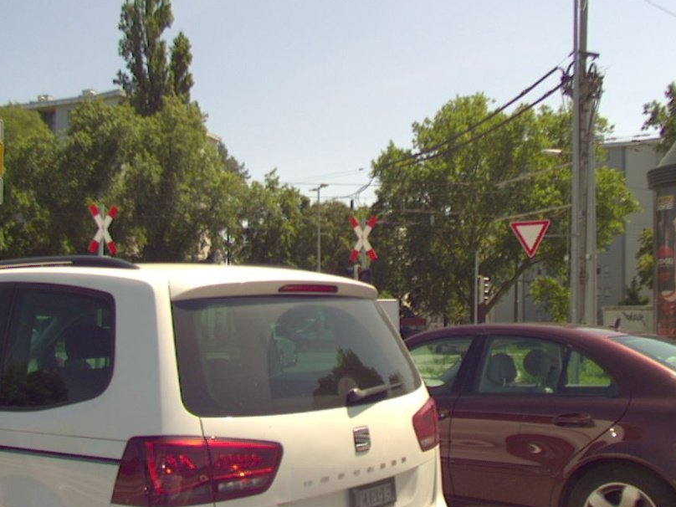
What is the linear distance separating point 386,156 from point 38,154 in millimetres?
27703

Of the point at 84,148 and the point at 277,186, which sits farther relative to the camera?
the point at 277,186

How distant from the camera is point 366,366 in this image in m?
3.17

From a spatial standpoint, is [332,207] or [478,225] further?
[478,225]

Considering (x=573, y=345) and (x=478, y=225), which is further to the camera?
(x=478, y=225)

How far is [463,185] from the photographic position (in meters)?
61.4

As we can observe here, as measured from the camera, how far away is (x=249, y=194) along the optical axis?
5772cm

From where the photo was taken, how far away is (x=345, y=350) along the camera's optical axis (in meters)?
3.10

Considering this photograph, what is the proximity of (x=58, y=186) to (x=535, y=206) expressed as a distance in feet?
108

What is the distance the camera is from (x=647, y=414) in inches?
189

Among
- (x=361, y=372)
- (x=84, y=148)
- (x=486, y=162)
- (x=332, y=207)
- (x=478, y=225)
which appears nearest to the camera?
(x=361, y=372)

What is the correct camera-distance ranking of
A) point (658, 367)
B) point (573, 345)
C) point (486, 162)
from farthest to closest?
point (486, 162), point (573, 345), point (658, 367)

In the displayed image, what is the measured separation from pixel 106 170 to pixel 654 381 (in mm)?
51348

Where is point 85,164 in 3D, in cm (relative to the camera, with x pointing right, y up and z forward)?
(-1654, 569, 5378)

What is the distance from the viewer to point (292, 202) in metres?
59.8

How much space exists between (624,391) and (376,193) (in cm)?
6781

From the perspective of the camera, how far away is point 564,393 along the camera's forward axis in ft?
16.9

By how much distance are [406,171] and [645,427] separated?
6204 cm

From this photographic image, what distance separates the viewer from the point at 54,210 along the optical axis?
2052 inches

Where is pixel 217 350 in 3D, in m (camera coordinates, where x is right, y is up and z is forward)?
(-0.40, -0.31, 2.73)

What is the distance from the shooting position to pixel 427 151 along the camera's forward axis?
2562 inches

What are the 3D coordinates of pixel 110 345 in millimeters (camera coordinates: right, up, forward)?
(-758, -297, 2704)

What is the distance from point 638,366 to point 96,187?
2113 inches
